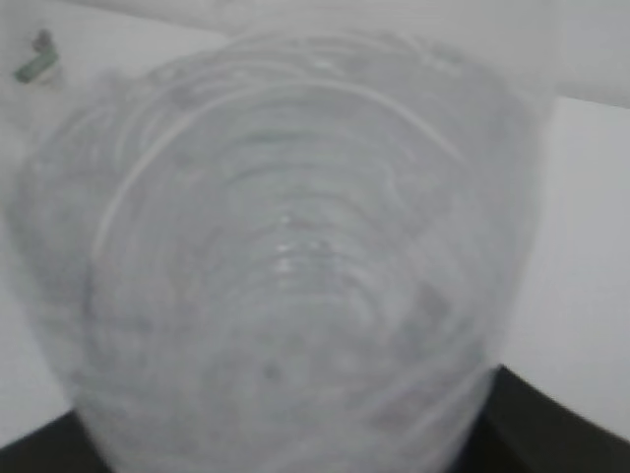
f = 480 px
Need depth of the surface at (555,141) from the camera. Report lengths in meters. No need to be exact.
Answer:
0.31 m
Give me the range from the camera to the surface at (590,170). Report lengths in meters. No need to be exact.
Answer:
0.29 m
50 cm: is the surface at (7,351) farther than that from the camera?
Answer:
No
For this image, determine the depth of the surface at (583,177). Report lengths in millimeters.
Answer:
282 mm
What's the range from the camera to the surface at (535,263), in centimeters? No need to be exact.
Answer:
24 cm
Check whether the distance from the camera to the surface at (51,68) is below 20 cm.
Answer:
No
